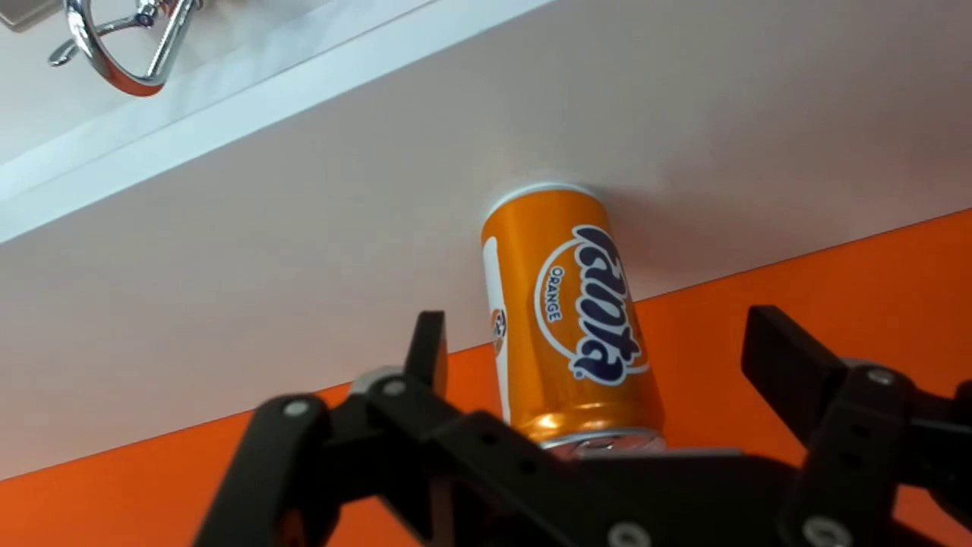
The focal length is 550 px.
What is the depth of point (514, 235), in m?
0.211
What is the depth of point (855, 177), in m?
0.241
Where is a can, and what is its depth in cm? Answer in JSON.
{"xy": [562, 304], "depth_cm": 18.9}
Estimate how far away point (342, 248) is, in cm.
24.4
